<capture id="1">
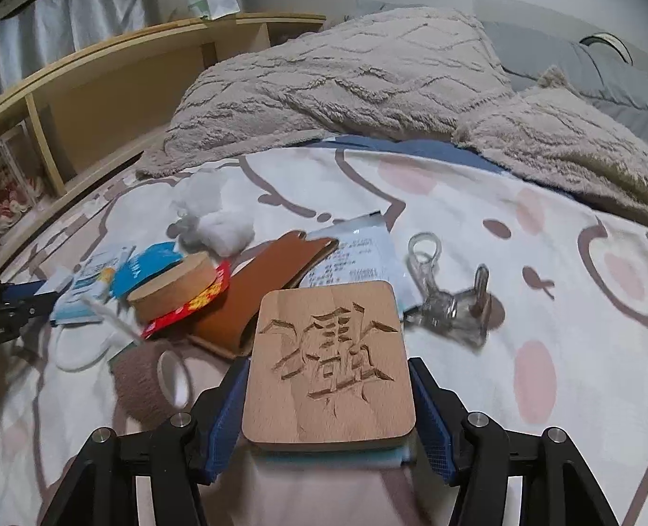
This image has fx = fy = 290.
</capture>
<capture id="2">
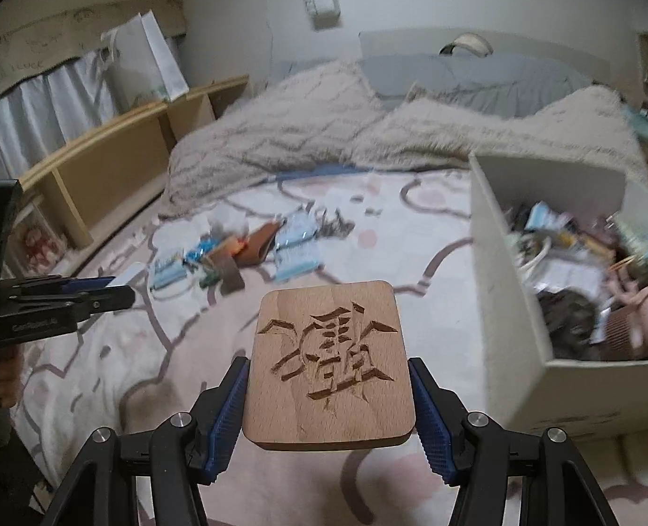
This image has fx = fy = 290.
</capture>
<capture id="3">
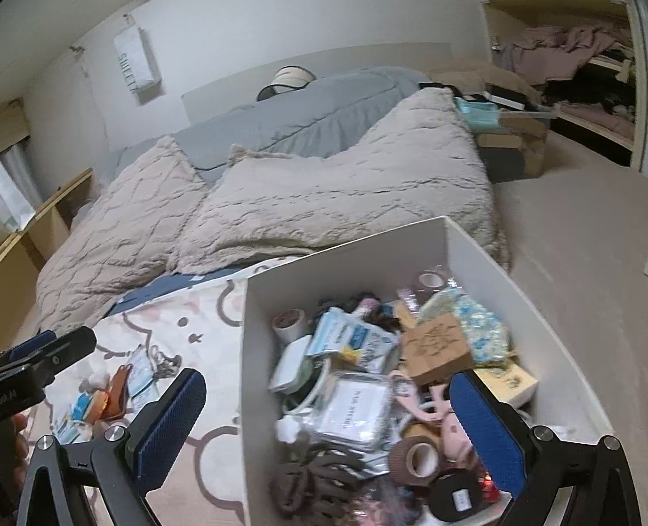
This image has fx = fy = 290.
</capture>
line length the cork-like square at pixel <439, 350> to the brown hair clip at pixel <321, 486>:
16.1 centimeters.
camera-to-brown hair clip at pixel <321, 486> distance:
16.6 centimeters.
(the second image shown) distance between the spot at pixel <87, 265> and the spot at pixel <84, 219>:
30.8 centimeters.
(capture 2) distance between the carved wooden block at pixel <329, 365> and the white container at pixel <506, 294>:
13.9 centimeters.
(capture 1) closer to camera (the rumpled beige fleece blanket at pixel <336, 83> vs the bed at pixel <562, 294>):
The bed.
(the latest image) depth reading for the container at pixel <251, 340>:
28.5 centimeters.
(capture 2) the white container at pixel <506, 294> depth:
16.8 centimeters.
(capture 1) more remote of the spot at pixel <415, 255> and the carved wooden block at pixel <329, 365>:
The spot at pixel <415, 255>.
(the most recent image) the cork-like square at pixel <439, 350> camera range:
24.8 centimeters.
